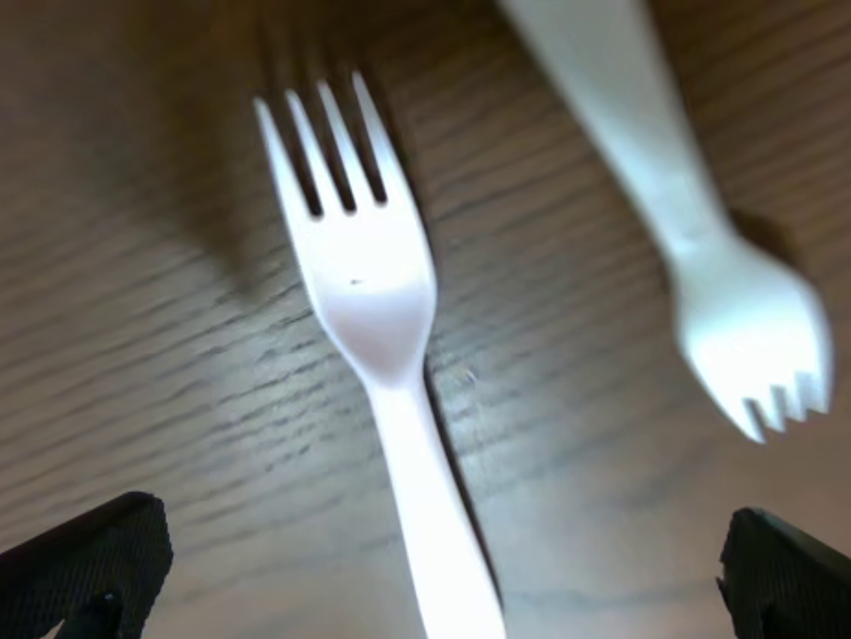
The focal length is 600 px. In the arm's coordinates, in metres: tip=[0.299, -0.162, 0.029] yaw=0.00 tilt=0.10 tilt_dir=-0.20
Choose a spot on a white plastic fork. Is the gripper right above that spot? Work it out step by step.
White plastic fork: pixel (361, 249)
Where the gripper would land: (421, 398)
Error right in the picture: about -0.011 m
Error up in the picture: about 0.036 m
Picture right, in the arm's axes = (cos(yaw), sin(yaw)) = (cos(0.00), sin(0.00)) = (1.000, 0.000)
Picture up, in the arm's axes = (-sin(yaw), cos(yaw)) = (0.000, 1.000)
Move = error right * picture right + error up * picture up = -0.011 * (1.000, 0.000) + 0.036 * (0.000, 1.000) = (-0.011, 0.036) m
Target = tip + move = (0.299, -0.162) + (-0.011, 0.036) = (0.288, -0.126) m
Distance to move = sqrt((-0.011)^2 + 0.036^2) = 0.038 m
Lined up (within 0.02 m)? 0.038 >= 0.02, so no
